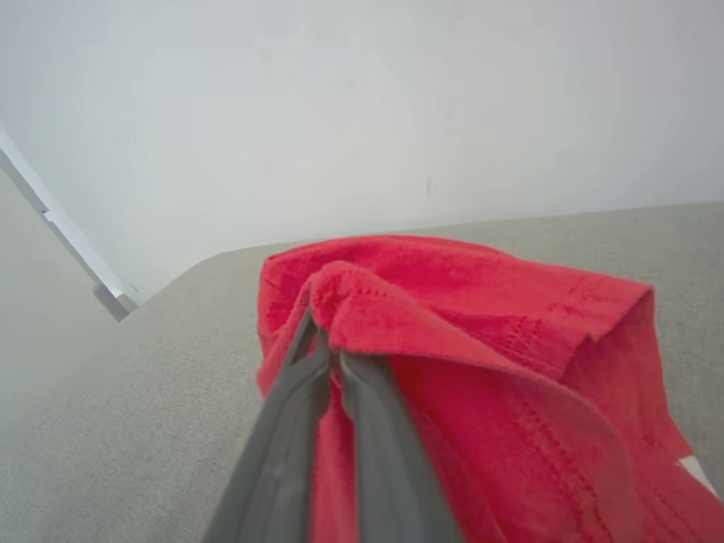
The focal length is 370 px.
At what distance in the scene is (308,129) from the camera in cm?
54.0

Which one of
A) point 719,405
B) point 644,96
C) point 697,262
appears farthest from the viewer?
point 644,96

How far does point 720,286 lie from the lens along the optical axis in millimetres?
245

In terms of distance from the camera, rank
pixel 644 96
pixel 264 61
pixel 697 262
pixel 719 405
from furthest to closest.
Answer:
1. pixel 264 61
2. pixel 644 96
3. pixel 697 262
4. pixel 719 405

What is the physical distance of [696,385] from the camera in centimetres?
19.1

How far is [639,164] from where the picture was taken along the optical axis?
402mm

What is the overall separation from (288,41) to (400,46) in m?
0.148

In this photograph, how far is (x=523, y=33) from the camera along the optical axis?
1.302 feet

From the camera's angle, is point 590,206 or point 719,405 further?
point 590,206

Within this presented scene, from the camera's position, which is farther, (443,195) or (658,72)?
(443,195)

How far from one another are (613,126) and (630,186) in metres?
0.068

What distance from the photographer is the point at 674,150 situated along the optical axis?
0.383 metres

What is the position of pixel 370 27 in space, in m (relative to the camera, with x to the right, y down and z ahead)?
(0.009, -0.282, 0.449)

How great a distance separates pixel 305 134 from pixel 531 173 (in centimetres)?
30.6

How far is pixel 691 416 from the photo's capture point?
0.587ft

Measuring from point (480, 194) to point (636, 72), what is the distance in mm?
190

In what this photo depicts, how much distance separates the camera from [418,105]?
475 mm

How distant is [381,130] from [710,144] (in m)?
0.347

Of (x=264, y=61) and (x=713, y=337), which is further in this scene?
(x=264, y=61)

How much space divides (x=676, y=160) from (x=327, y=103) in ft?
1.318

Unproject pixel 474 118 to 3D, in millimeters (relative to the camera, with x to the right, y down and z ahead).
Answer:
(133, -181, 458)

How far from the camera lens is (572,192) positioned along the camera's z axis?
1.461ft

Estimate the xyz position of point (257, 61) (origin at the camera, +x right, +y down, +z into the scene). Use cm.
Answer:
(-14.2, -28.4, 51.7)
